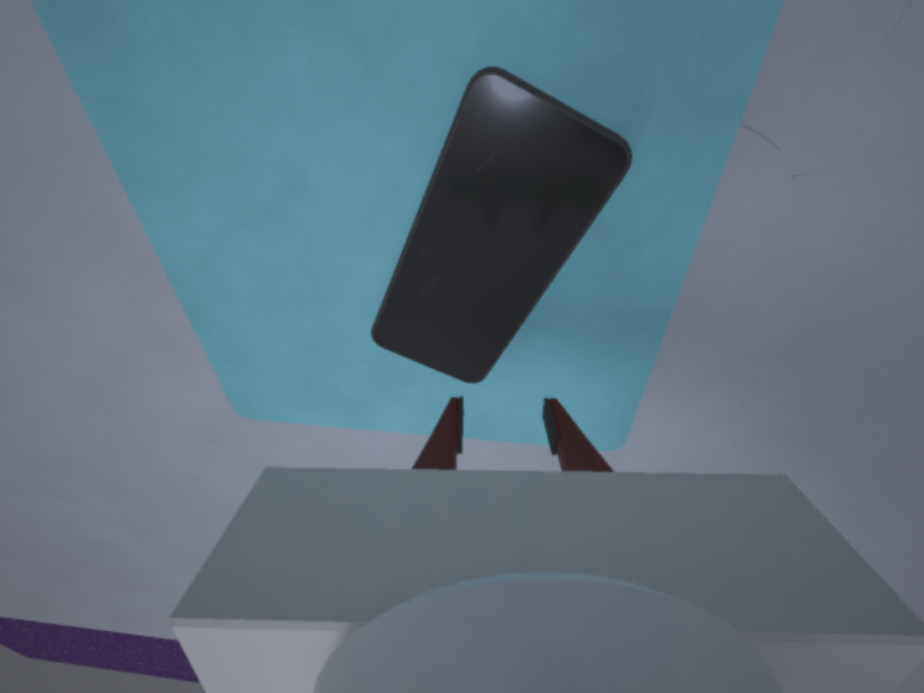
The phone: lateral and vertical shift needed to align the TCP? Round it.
0 centimetres left, 5 centimetres up
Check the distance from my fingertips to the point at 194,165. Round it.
17 centimetres
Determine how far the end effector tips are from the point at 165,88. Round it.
18 centimetres
